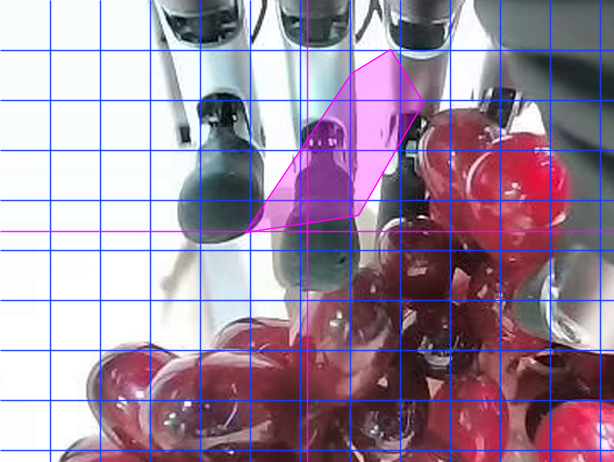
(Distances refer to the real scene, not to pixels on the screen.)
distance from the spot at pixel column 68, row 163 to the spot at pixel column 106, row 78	0.9 inches
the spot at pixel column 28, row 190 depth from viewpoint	5.4 inches
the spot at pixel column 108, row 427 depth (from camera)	4.3 inches
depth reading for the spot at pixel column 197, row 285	5.5 inches
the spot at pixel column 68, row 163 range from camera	5.5 inches
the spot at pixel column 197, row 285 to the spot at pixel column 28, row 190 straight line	1.8 inches
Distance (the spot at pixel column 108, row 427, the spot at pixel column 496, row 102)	4.3 inches
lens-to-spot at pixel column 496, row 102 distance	4.8 inches
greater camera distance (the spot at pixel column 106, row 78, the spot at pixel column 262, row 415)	the spot at pixel column 106, row 78
